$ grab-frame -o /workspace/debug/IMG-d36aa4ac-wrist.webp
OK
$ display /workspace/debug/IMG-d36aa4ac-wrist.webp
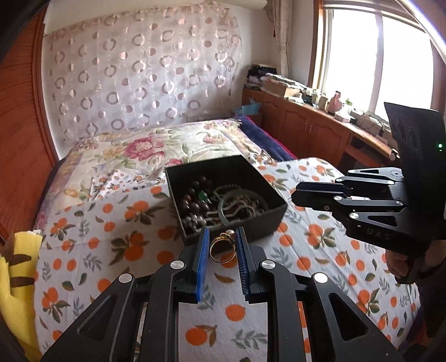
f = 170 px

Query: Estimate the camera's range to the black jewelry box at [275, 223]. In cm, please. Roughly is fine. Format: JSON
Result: {"estimate_cm": 21}
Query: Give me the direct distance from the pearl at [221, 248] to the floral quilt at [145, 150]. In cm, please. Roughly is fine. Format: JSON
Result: {"estimate_cm": 93}
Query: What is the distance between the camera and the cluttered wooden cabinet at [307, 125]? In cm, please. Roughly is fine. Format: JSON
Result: {"estimate_cm": 133}
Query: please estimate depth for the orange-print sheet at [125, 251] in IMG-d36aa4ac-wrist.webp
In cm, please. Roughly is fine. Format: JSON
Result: {"estimate_cm": 19}
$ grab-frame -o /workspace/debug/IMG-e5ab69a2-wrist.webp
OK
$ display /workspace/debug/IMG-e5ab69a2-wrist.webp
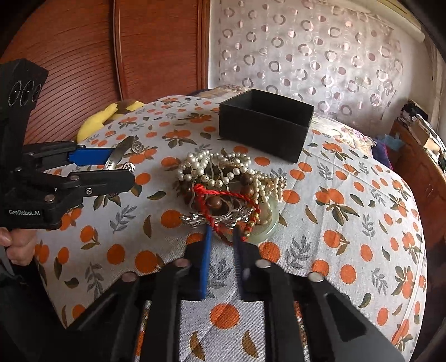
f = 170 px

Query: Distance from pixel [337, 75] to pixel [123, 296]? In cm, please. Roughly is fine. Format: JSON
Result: {"estimate_cm": 221}
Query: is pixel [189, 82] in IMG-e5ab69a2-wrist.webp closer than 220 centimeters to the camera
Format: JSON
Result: {"estimate": true}
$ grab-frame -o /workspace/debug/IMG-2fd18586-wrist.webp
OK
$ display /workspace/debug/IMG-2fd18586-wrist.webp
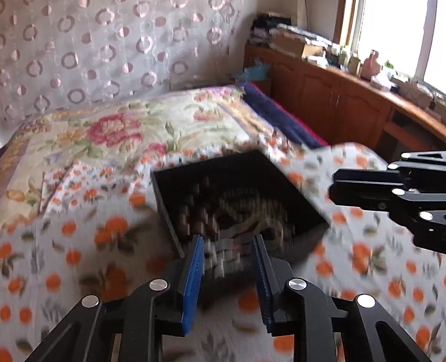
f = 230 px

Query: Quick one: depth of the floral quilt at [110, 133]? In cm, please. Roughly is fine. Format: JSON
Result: {"estimate_cm": 91}
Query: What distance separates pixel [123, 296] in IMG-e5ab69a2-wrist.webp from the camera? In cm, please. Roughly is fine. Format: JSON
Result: {"estimate_cm": 5}
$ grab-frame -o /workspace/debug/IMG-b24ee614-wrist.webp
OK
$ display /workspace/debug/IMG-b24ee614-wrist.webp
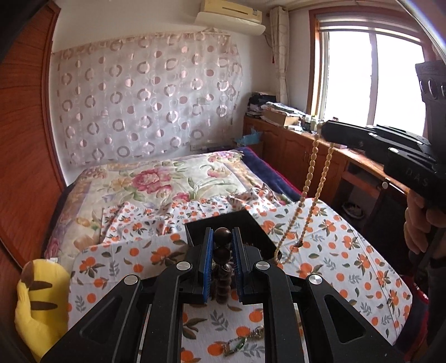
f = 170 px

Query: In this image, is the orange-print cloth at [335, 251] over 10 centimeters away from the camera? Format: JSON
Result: {"estimate": true}
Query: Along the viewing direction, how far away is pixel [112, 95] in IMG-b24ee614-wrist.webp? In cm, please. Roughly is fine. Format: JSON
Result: {"estimate_cm": 137}
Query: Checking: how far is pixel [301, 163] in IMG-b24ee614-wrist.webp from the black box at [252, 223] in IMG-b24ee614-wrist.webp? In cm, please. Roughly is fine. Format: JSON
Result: {"estimate_cm": 144}
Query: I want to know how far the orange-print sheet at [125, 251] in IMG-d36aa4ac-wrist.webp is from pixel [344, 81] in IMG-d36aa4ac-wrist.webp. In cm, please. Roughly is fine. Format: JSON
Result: {"estimate_cm": 214}
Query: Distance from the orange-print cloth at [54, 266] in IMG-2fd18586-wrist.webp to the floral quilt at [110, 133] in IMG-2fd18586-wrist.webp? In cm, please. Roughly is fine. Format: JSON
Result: {"estimate_cm": 85}
